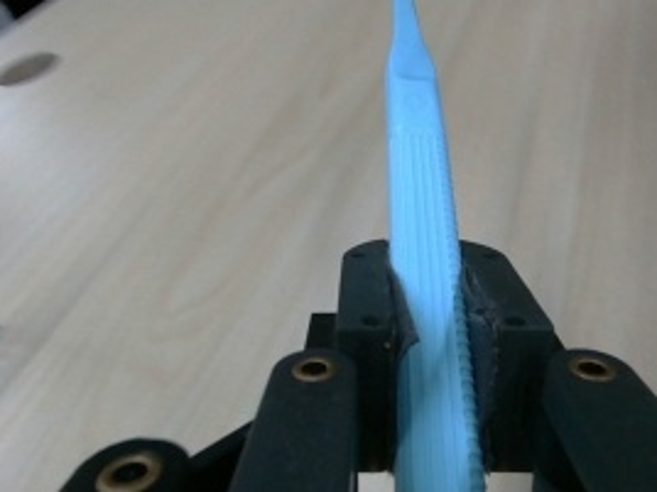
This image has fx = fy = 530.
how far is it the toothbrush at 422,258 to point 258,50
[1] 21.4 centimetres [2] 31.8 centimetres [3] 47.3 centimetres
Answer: 2
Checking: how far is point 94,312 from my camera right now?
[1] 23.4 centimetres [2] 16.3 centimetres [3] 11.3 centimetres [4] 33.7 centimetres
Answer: 1
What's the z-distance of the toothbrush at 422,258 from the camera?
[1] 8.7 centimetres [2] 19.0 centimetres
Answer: 1
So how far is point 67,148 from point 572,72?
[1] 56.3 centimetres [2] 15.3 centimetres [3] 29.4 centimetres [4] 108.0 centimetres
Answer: 3
